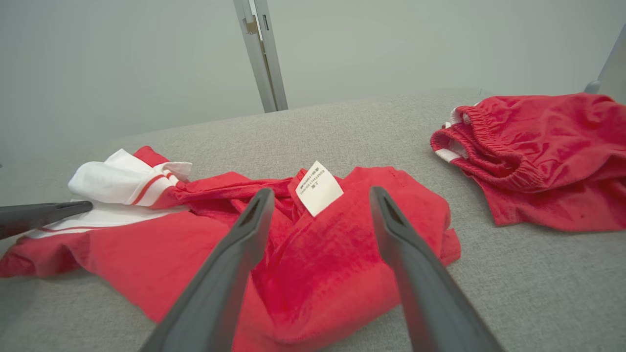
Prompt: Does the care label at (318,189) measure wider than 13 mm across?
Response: yes

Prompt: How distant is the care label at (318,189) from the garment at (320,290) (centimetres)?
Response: 6 cm

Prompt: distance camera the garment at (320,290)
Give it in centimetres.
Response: 13 cm

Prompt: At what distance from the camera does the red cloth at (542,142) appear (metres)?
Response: 0.20 m

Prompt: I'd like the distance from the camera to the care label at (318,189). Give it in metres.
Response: 0.15 m

